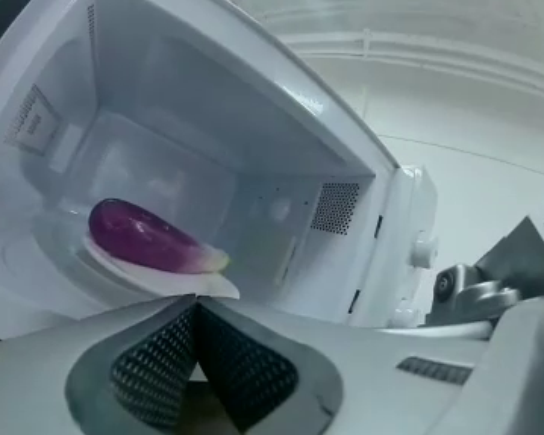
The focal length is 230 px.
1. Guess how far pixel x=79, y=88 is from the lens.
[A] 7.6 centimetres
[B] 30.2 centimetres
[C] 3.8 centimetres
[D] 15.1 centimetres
[D]
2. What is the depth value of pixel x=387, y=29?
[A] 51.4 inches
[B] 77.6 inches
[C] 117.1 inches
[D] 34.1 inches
[B]
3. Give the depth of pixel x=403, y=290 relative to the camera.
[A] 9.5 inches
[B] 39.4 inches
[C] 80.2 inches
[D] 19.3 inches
[A]
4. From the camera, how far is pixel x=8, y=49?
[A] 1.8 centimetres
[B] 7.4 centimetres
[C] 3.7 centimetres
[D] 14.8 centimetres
[C]
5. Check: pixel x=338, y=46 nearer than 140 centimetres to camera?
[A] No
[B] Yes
[A]
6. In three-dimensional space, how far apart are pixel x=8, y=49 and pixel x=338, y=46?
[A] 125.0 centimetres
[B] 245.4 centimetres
[B]
